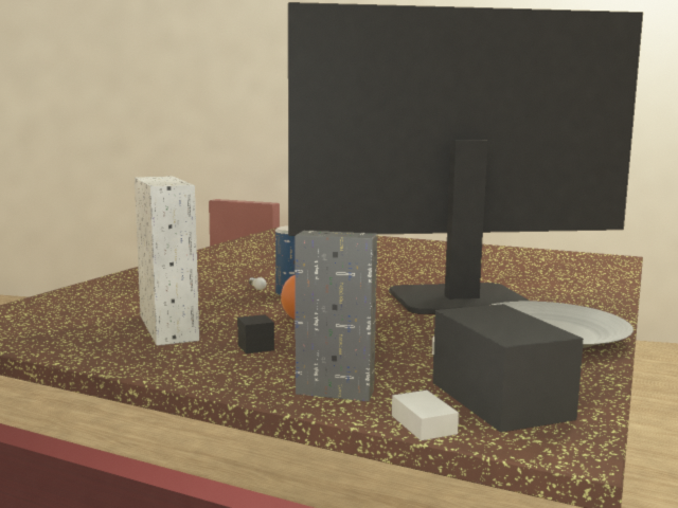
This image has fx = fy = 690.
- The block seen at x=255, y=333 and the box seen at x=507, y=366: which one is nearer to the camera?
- The box.
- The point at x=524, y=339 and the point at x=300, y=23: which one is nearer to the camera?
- The point at x=524, y=339.
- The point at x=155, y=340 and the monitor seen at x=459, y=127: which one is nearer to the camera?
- The point at x=155, y=340.
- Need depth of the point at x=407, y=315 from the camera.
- 44.6 in.
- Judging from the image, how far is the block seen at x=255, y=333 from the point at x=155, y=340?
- 6.0 in.
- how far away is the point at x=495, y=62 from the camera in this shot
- 45.9 in.
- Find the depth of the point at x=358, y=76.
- 44.5 in.
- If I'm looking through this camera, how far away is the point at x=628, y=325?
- 40.2 in.
